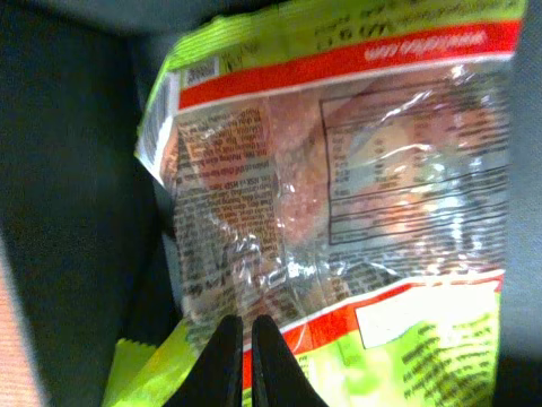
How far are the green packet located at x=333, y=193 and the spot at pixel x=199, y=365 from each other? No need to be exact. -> About 7 cm.
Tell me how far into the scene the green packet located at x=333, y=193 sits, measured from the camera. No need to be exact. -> About 12 cm.
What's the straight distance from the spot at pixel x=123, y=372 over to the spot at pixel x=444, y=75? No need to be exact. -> About 14 cm.
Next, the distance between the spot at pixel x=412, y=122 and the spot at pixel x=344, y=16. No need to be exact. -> About 4 cm.
